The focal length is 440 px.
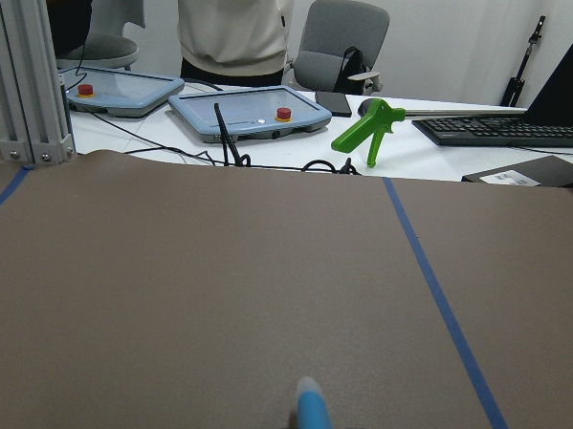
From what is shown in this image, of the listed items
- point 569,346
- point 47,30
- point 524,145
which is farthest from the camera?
point 524,145

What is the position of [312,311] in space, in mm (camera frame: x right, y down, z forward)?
(20, 73, 334)

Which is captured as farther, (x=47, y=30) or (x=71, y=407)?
(x=47, y=30)

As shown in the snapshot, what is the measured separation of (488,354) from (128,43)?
1647 millimetres

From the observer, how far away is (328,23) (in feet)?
6.75

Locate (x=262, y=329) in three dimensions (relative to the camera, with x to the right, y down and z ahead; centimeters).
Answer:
(-1.7, 8.2, 31.5)

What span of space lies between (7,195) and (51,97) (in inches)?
4.25

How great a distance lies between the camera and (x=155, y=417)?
25.0cm

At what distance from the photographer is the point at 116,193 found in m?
0.45

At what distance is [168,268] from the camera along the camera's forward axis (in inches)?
14.21

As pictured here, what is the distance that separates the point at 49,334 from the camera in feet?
0.96

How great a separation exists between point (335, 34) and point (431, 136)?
130.2cm

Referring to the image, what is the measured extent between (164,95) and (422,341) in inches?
32.48

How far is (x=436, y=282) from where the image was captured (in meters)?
0.38

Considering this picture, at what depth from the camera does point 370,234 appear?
431mm

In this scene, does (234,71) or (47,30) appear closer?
(47,30)

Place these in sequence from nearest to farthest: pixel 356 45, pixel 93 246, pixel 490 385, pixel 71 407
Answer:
pixel 71 407, pixel 490 385, pixel 93 246, pixel 356 45

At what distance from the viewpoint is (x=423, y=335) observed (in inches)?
12.70

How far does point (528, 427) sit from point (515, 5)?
2.20 metres

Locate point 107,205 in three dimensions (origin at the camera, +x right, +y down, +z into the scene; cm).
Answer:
(-17.5, -0.8, 43.1)

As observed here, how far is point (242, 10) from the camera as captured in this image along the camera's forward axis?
1267 millimetres

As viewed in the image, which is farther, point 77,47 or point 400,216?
point 77,47

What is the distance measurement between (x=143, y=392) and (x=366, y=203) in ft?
0.99
